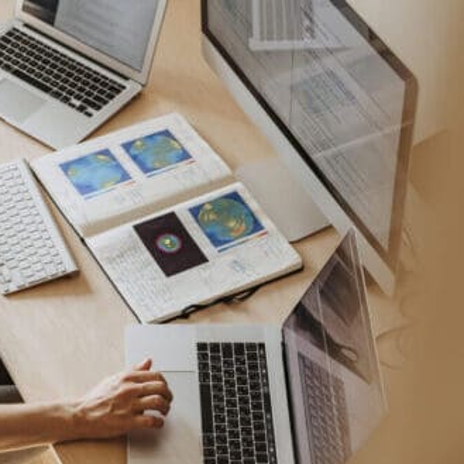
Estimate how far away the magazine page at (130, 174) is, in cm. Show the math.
Edges: (52, 200), (208, 143)
Actual size ≈ 29.0 cm
Size in pixels = √((208 - 52)² + (200 - 143)²) = 166 px
Focal length ≈ 1000 px
Depth = focal length · actual size / size in pixels = 1000 · 29.0 / 166 = 174.7 cm
